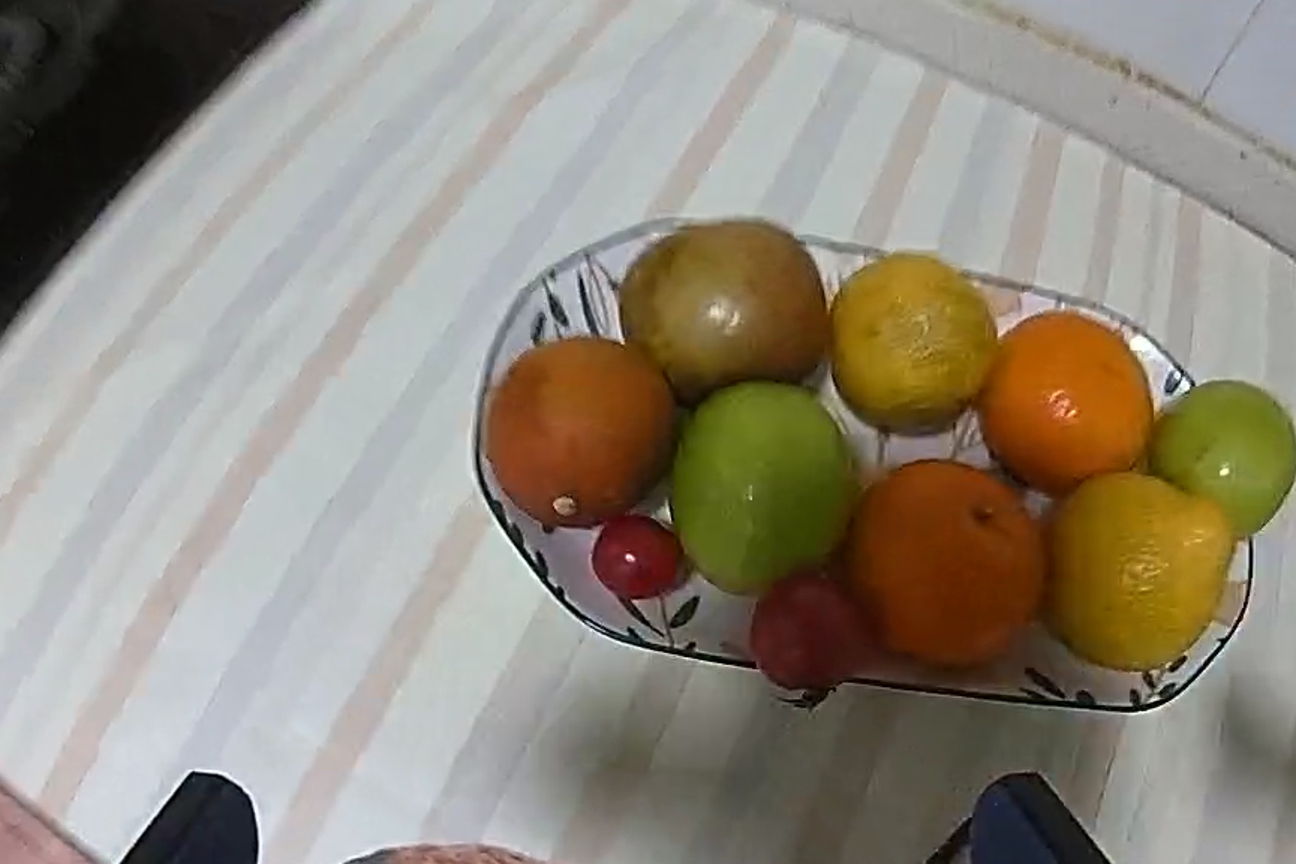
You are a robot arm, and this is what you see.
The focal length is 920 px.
far object the brown fruit at (x=582, y=415) vs the oval floral-rimmed plate at (x=573, y=300): the oval floral-rimmed plate
true distance the small red tomato at (x=806, y=625) to the oval floral-rimmed plate at (x=573, y=300): 142 millimeters
the small red tomato at (x=806, y=625) width, estimated: 31 millimeters
width of the brown fruit at (x=582, y=415): 53 millimeters
